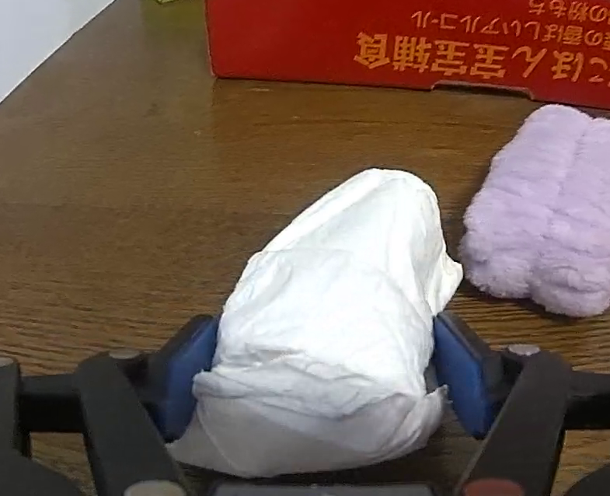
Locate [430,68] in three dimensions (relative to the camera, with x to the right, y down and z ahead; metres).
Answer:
(0.070, -0.099, 0.309)

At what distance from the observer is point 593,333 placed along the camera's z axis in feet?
0.595

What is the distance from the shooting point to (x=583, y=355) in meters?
0.175

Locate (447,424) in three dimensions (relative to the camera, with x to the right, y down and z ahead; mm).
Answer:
(40, 50, 155)

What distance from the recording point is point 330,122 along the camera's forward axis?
295 millimetres

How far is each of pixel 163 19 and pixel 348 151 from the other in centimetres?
24.7

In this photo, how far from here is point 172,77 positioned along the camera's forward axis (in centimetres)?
34.1

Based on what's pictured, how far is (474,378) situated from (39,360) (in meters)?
0.139

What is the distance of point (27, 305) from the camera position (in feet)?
0.647

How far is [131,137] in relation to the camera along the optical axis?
0.286 meters

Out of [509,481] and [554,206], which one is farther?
[554,206]

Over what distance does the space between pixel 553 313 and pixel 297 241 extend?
95mm

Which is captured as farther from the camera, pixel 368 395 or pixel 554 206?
pixel 554 206

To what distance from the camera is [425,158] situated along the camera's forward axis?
267mm

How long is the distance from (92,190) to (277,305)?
0.486 feet

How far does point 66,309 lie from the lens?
196mm

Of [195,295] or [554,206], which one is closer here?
[554,206]

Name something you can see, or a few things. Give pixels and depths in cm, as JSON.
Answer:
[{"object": "red open cardboard box", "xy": [453, 47], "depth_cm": 29.7}, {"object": "white crumpled pack", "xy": [337, 327], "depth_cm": 13.2}, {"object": "folded purple towel", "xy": [559, 210], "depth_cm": 17.0}, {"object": "brown table", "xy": [81, 163], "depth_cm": 27.0}]
